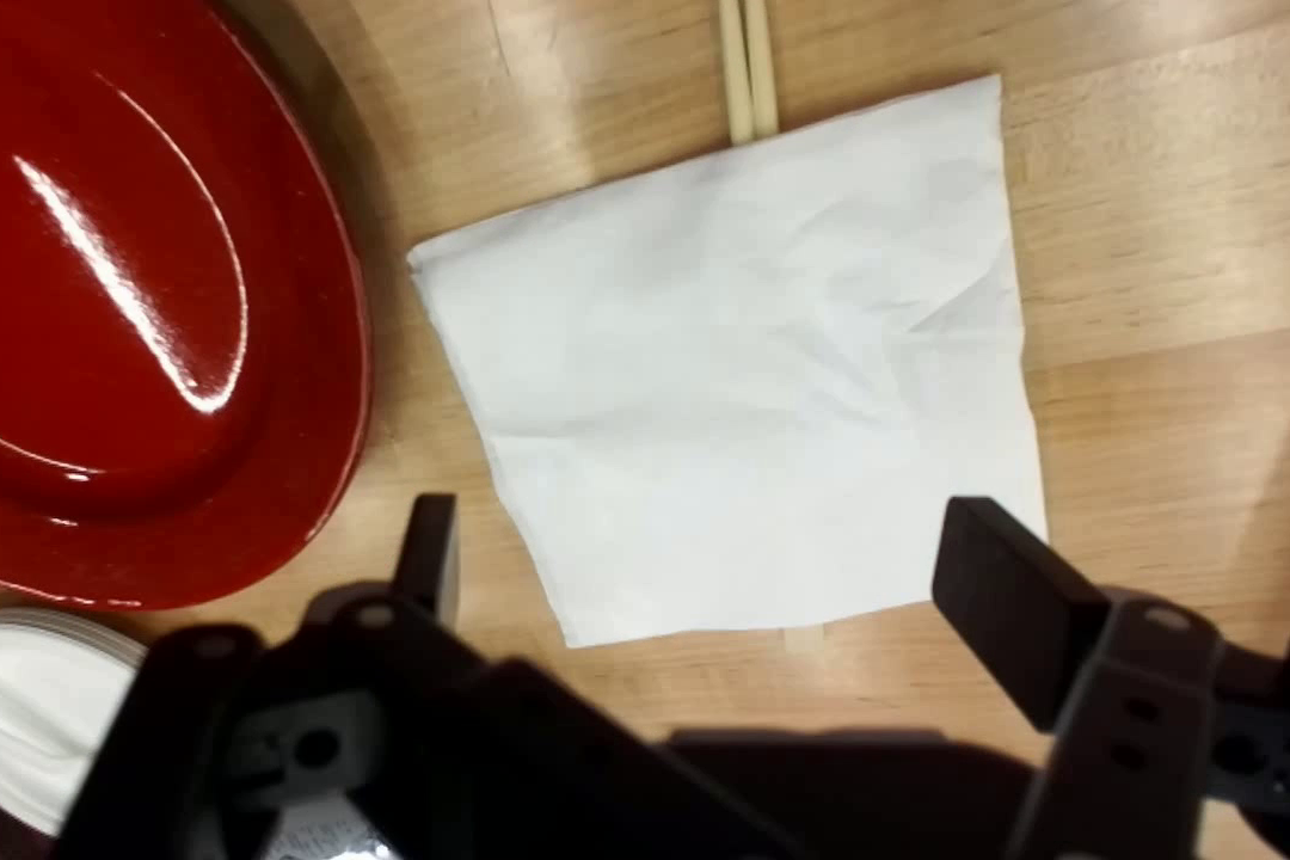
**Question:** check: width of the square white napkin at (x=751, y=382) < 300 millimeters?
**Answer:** Yep

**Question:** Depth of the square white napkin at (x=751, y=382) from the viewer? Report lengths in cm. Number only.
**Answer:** 26.8

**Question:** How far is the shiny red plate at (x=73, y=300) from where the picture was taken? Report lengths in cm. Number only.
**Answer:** 31.5

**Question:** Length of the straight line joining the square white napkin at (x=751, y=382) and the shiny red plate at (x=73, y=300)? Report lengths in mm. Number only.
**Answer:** 239

